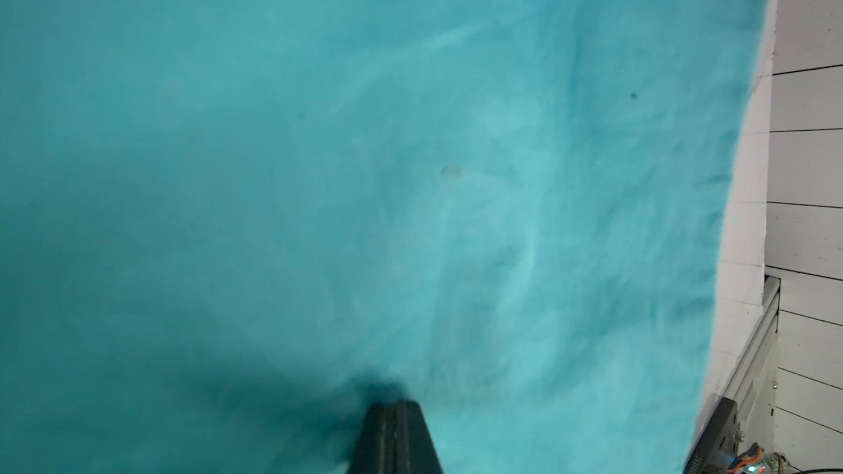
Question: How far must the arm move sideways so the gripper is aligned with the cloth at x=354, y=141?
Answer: 0.5 cm to the left

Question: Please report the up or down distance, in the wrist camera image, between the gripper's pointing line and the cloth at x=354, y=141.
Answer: 6.7 cm up

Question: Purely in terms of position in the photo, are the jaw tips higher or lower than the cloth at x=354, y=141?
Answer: lower

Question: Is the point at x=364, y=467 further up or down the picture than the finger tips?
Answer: down

